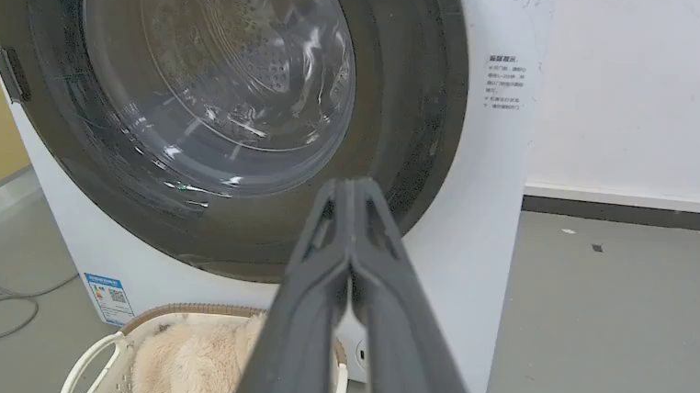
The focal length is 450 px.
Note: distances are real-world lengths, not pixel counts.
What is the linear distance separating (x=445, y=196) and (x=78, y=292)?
76.6 cm

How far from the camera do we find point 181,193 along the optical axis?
531 millimetres

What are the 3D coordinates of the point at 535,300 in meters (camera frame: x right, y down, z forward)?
(0.320, 0.180, 0.798)

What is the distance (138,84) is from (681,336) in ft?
2.859

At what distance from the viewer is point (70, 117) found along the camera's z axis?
49.2cm

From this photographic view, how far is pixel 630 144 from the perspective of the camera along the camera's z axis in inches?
33.77

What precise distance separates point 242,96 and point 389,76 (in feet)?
0.649

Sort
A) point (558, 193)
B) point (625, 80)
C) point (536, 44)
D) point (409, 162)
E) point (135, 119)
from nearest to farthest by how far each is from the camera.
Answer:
point (536, 44) → point (409, 162) → point (135, 119) → point (625, 80) → point (558, 193)

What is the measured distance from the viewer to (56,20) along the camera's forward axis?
0.442 metres

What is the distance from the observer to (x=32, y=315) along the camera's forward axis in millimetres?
819

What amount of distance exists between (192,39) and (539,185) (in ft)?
2.482

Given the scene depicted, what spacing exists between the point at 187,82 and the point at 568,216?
32.90 inches

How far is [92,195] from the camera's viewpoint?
535mm

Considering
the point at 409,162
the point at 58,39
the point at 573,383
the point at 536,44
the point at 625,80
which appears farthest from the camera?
the point at 625,80

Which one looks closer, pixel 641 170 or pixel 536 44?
pixel 536 44

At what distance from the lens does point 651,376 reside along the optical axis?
668mm

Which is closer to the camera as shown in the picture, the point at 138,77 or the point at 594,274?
the point at 138,77

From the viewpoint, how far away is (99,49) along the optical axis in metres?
0.479

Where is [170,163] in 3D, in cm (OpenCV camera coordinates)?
(-21.5, -3.9, 53.5)

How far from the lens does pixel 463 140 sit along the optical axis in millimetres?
407

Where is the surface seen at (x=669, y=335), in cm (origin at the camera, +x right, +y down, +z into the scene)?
(50.5, 22.0, 72.5)

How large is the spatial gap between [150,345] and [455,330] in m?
0.383
